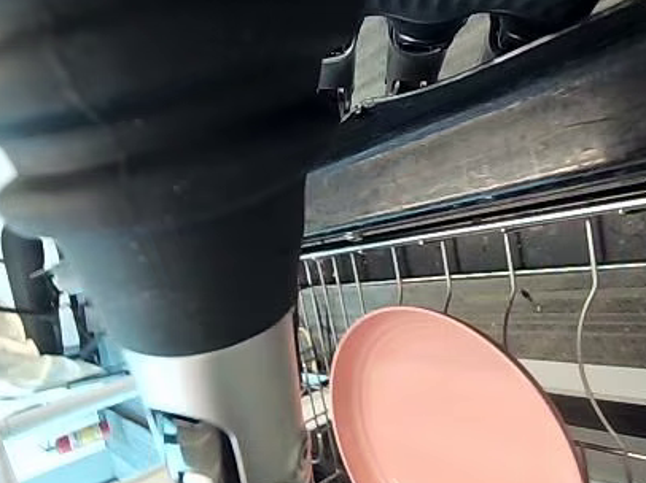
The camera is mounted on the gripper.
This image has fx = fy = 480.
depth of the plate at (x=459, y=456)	0.339 metres.
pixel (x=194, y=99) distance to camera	0.091 metres.
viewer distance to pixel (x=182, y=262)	0.091 metres.
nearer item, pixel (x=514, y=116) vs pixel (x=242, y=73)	Pixel (x=242, y=73).
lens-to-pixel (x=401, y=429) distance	0.383 metres.
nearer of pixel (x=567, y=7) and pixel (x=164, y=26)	Pixel (x=164, y=26).
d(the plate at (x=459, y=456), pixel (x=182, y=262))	0.315 metres.
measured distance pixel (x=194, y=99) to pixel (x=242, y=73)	0.011 metres.
